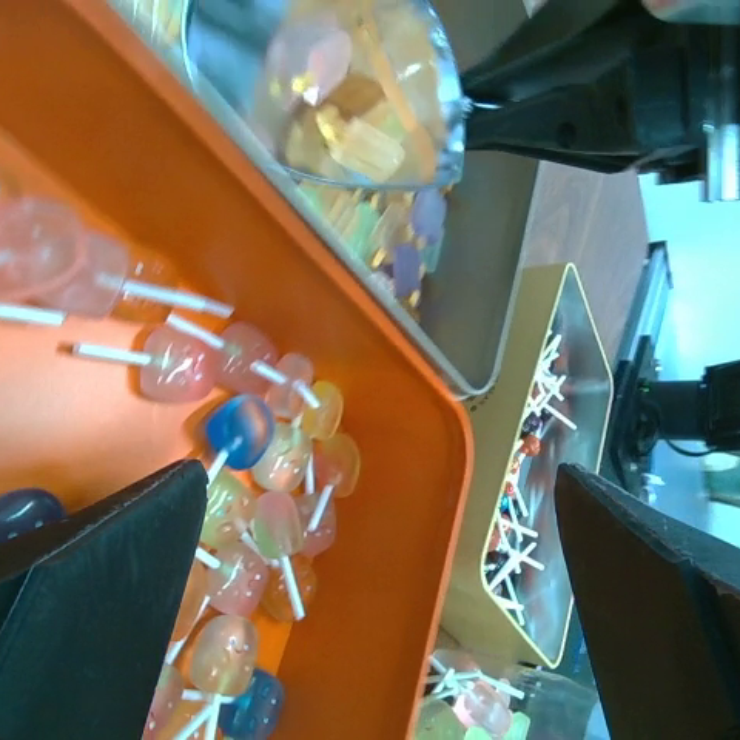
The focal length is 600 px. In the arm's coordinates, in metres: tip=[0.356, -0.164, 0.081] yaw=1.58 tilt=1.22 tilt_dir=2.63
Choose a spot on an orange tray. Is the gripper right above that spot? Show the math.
Orange tray: at (68, 100)
Spot straight below the gripper: (233, 467)
Error right in the picture ≈ -0.066 m
Error up in the picture ≈ 0.076 m
Picture right, in the arm's axes = (cos(yaw), sin(yaw)) = (cos(1.58), sin(1.58)) = (-0.009, 1.000)
Picture up, in the arm's axes = (-sin(yaw), cos(yaw)) = (-1.000, -0.009)
Move = error right × picture right + error up × picture up = -0.066 × (-0.009, 1.000) + 0.076 × (-1.000, -0.009) = (-0.075, -0.067) m
New position = tip + move = (0.356, -0.164) + (-0.075, -0.067) = (0.281, -0.231) m
Distance to move = √((-0.075)² + (-0.067)²) = 0.101 m
Lined up (within 0.02 m)? 0.101 ≥ 0.02, so no
